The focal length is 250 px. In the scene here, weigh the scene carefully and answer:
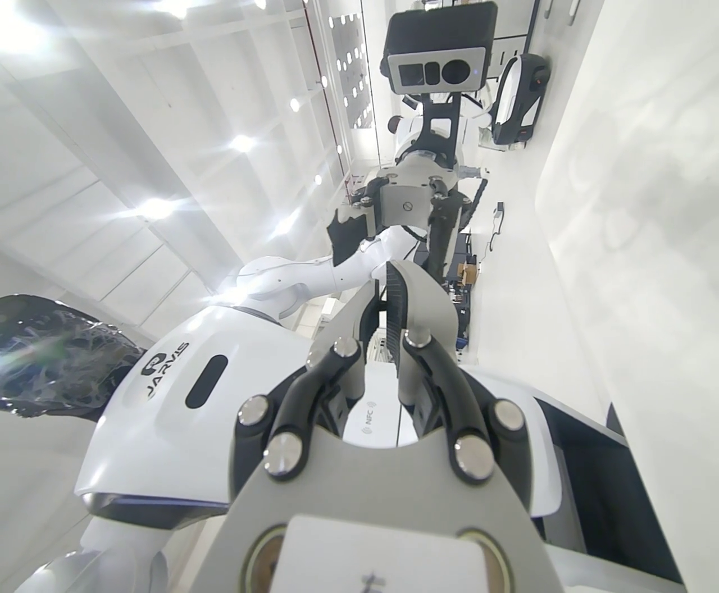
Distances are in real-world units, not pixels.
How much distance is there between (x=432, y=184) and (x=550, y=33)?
3.180 m

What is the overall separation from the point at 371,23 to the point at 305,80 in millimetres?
1852

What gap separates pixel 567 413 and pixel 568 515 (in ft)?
0.775

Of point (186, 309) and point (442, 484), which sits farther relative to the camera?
point (186, 309)

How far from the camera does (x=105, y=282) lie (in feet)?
10.767

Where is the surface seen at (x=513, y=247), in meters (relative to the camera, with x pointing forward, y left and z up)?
(2.889, -1.529, 0.349)

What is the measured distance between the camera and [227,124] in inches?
166.97

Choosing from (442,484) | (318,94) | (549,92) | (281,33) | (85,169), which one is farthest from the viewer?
(318,94)

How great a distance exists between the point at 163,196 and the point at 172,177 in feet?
1.031

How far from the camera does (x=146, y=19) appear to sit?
10.481ft

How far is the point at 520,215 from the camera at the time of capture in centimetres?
269.7

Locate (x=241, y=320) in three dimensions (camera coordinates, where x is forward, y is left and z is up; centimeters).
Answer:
(42.1, 23.6, -7.2)

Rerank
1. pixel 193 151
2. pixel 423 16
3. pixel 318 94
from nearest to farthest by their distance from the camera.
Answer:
1. pixel 423 16
2. pixel 193 151
3. pixel 318 94

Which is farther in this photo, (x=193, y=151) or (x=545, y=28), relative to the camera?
(x=193, y=151)

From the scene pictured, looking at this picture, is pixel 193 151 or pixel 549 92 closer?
pixel 549 92

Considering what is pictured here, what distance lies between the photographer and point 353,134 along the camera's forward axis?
6.877 meters

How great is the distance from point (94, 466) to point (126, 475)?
0.048 meters

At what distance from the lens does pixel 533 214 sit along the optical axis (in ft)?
7.684

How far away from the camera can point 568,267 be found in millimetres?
356

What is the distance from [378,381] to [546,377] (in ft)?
6.872

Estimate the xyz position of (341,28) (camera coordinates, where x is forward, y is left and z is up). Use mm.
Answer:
(5676, 904, 5632)

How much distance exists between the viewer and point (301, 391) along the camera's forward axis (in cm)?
7.1

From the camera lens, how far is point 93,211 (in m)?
3.107
